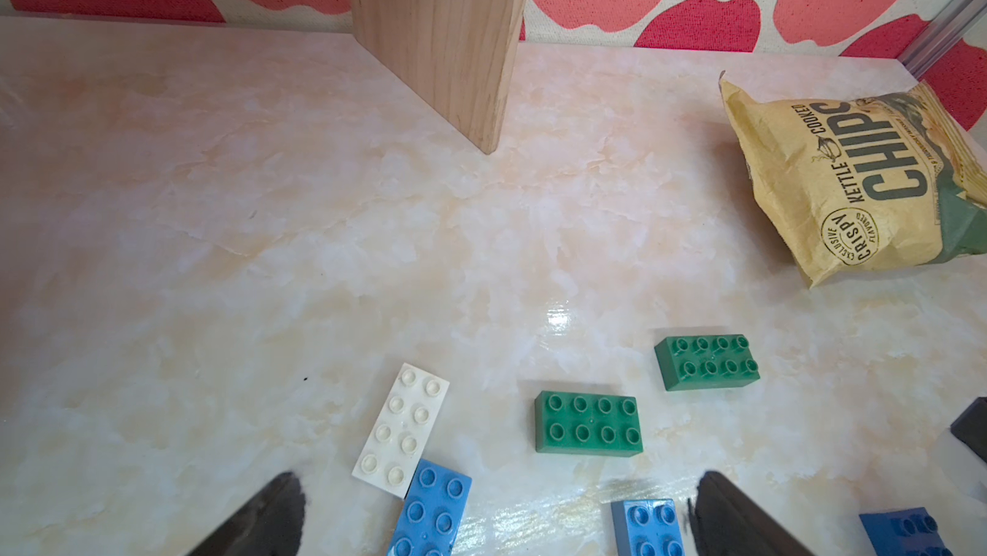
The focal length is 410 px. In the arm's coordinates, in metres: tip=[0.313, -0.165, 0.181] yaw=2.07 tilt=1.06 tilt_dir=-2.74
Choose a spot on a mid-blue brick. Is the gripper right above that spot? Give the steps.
Mid-blue brick: at (423, 541)
Spot straight below the gripper: (456, 524)
Gap right in the image ≈ -0.016 m
Gap up in the image ≈ -0.007 m
Image right, in the arm's axes = (cos(yaw), sin(yaw)) = (cos(2.07), sin(2.07)) = (-0.479, 0.878)
Image up, in the arm's axes = (-sin(yaw), cos(yaw)) = (-0.878, -0.479)
Move = gap right × image right + gap up × image up = -0.016 × (-0.479, 0.878) + (-0.007) × (-0.878, -0.479) = (0.014, -0.011) m
New position = tip + move = (0.313, -0.165) + (0.014, -0.011) = (0.327, -0.176) m
Distance to move = √(0.014² + (-0.011)²) = 0.018 m
Lined up (within 0.02 m)? 0.018 < 0.02, so yes
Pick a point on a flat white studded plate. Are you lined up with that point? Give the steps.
Flat white studded plate: at (401, 429)
Spot straight below the gripper: (456, 524)
Gap right in the image ≈ -0.034 m
Gap up in the image ≈ 0.044 m
Image right, in the arm's axes = (cos(yaw), sin(yaw)) = (cos(2.07), sin(2.07)) = (-0.479, 0.878)
Image up, in the arm's axes = (-sin(yaw), cos(yaw)) = (-0.878, -0.479)
Move = gap right × image right + gap up × image up = -0.034 × (-0.479, 0.878) + 0.044 × (-0.878, -0.479) = (-0.022, -0.051) m
New position = tip + move = (0.313, -0.165) + (-0.022, -0.051) = (0.291, -0.216) m
Distance to move = √((-0.022)² + (-0.051)²) = 0.056 m
Lined up (within 0.02 m)? 0.056 ≥ 0.02, so no
